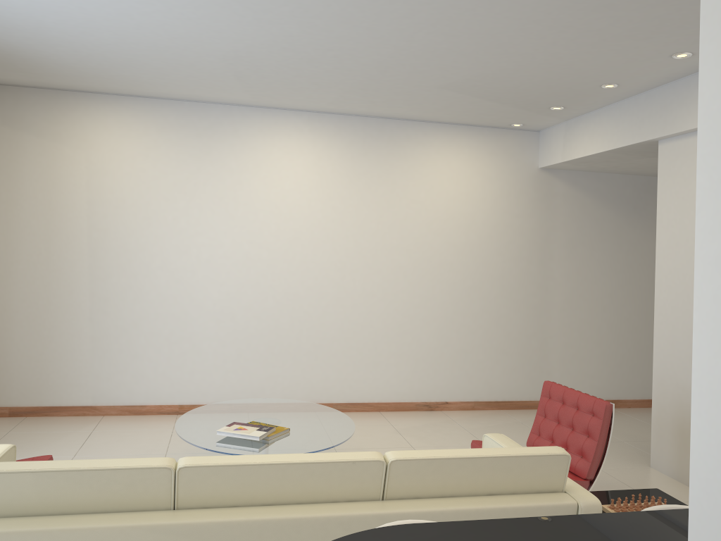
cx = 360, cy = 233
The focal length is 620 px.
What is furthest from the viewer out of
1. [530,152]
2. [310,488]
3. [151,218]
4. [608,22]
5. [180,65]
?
[530,152]

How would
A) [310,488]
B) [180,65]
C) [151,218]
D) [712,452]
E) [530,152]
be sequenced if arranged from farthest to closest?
[530,152] > [151,218] > [180,65] > [310,488] > [712,452]

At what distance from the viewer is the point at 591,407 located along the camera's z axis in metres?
4.07

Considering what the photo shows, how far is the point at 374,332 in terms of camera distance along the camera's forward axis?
6745 millimetres

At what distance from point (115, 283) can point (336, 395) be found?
2543mm

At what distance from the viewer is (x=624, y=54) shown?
14.6 ft

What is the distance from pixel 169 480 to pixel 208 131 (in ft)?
15.4

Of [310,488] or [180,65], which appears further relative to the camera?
[180,65]

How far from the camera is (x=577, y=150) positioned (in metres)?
6.40

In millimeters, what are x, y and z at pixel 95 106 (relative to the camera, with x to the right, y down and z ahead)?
(-2634, -1261, 6194)

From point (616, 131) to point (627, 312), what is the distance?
261 centimetres

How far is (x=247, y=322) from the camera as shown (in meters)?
6.46

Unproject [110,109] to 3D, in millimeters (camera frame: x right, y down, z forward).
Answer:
(-2499, -1239, 6223)

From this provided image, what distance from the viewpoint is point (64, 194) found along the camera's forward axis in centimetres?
612

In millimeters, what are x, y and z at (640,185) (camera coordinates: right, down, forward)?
(3355, -576, 7472)

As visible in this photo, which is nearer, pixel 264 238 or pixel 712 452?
pixel 712 452

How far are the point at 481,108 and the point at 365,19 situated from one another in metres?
2.56

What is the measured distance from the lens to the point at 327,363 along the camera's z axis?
6627 millimetres

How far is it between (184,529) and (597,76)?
4.43 metres

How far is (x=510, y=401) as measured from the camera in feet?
23.1

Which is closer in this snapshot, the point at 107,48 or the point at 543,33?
the point at 543,33

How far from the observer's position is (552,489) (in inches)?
102

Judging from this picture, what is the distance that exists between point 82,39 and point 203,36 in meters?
0.96
